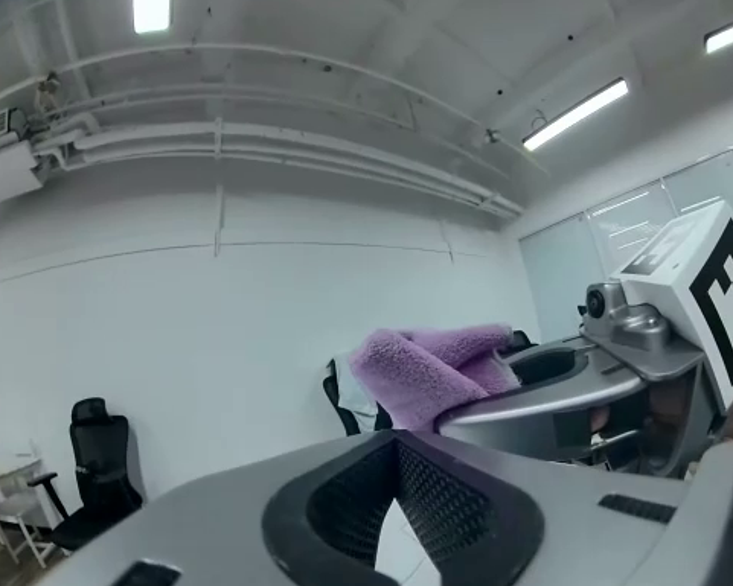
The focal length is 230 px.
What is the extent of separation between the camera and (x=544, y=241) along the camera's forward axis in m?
2.78

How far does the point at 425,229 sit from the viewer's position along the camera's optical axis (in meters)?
2.72

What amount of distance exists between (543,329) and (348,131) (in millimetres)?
3692

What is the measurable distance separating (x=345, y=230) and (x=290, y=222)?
0.52 metres

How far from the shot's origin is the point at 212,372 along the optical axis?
1.45 meters

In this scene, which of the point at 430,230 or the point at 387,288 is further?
the point at 430,230

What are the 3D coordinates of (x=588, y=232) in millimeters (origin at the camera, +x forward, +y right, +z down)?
(2193, 2854, -886)

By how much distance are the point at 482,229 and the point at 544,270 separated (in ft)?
3.71

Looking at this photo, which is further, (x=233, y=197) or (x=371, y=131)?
(x=371, y=131)

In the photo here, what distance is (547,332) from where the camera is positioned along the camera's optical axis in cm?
273.8

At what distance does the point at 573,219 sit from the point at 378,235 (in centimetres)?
268.2

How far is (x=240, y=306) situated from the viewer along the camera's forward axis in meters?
1.66

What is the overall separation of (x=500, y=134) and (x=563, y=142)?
166.7 cm

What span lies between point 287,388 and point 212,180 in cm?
192.9

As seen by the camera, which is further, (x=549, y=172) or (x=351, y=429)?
(x=549, y=172)

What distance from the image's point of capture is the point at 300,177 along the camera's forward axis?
2230 millimetres

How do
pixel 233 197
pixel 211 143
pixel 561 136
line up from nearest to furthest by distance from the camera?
pixel 211 143 → pixel 233 197 → pixel 561 136

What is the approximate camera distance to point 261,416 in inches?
58.94

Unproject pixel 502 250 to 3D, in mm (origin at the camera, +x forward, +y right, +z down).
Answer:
(3296, 2142, -724)

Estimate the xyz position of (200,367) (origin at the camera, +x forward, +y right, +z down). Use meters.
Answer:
(1.428, -1.201, 0.503)

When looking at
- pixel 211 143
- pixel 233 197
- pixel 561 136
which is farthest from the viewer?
pixel 561 136

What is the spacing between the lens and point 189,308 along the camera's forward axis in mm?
1505

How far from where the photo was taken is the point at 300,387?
1.67 m
